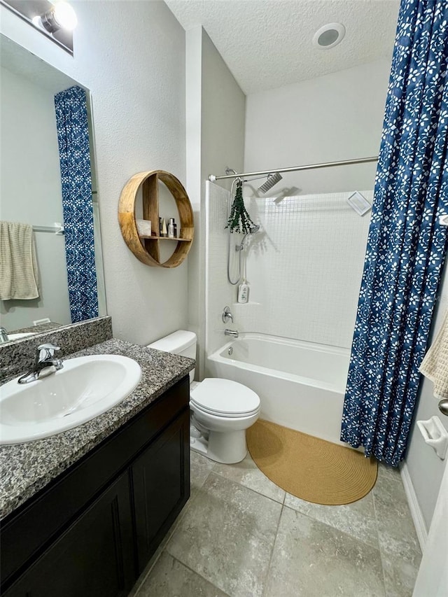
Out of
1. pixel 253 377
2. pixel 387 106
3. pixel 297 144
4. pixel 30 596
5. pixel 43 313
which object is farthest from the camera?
pixel 297 144

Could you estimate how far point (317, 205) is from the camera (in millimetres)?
2219

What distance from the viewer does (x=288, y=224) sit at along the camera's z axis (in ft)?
7.75

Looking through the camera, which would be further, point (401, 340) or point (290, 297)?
point (290, 297)

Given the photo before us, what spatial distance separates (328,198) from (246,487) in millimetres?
2280

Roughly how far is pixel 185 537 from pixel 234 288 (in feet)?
6.12

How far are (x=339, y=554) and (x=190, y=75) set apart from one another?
9.57 feet

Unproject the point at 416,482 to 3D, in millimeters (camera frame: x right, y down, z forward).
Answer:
(1046, 1002, 1327)

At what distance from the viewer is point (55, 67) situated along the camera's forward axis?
39.0 inches

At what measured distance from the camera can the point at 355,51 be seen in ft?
6.14

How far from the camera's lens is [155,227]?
58.8 inches

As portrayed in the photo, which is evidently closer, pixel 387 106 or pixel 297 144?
pixel 387 106

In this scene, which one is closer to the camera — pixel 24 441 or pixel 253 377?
pixel 24 441

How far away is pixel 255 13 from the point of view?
1.55m

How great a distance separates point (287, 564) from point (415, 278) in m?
1.49

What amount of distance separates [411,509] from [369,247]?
1.45m

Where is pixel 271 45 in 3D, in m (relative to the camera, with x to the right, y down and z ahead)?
(0.35, -1.85, 1.79)

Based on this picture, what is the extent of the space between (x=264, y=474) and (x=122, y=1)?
8.96 feet

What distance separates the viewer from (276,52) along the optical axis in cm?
186

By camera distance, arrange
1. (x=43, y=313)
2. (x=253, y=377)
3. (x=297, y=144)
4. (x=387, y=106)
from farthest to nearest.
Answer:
(x=297, y=144)
(x=253, y=377)
(x=387, y=106)
(x=43, y=313)

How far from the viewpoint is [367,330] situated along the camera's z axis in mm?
1476

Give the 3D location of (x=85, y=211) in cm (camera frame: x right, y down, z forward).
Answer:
(-67, -42, 117)

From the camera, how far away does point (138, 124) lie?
1406mm
